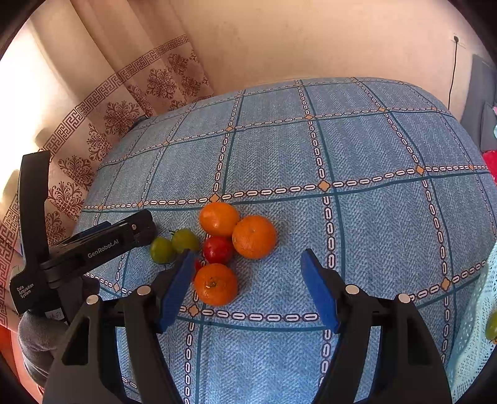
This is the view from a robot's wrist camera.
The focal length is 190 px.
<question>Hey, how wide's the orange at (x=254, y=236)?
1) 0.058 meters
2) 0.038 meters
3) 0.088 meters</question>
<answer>2</answer>
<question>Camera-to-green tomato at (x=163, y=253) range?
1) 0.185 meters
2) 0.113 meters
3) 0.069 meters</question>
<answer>1</answer>
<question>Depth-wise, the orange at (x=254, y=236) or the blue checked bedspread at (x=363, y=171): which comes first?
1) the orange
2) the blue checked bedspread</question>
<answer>1</answer>
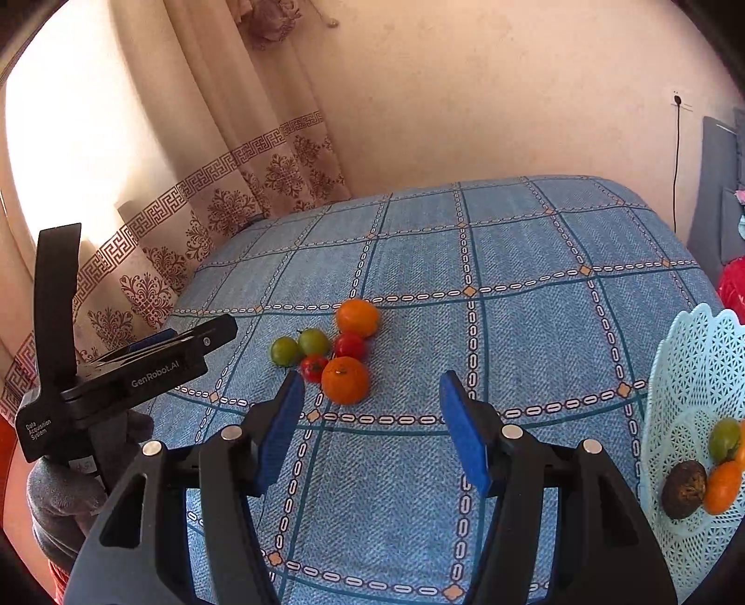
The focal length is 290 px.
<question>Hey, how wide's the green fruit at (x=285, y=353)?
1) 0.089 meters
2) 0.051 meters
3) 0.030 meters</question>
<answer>3</answer>
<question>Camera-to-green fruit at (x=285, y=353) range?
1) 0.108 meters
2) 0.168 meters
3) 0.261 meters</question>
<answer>3</answer>
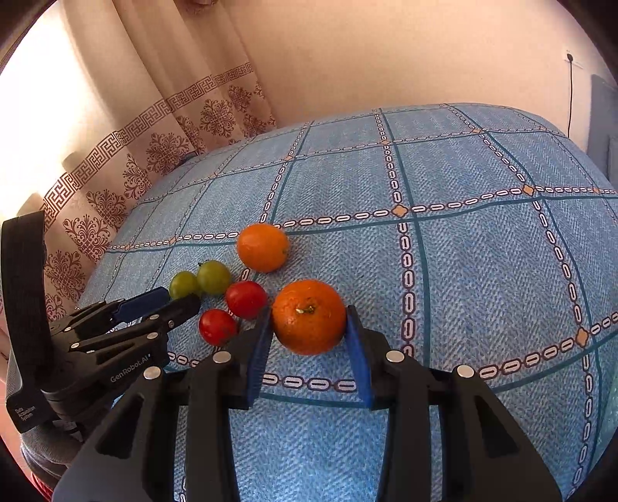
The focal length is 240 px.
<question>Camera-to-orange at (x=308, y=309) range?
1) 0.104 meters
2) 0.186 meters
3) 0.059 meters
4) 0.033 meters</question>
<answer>1</answer>
